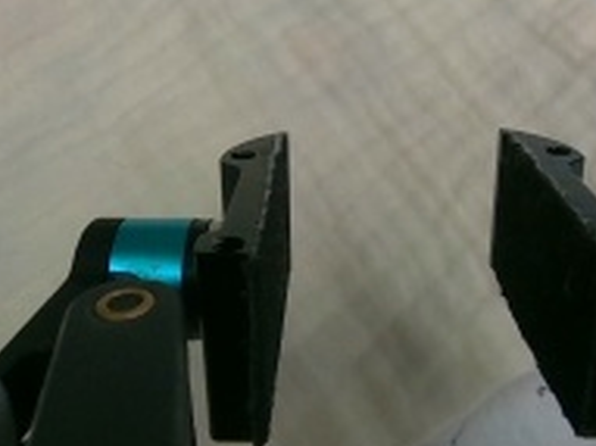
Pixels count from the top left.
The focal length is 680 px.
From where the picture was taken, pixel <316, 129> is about 141 millimetres away.
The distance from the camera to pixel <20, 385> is 69 millimetres.
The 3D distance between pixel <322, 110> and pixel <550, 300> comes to 76 millimetres.
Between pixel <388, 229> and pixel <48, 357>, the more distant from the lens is pixel <388, 229>.
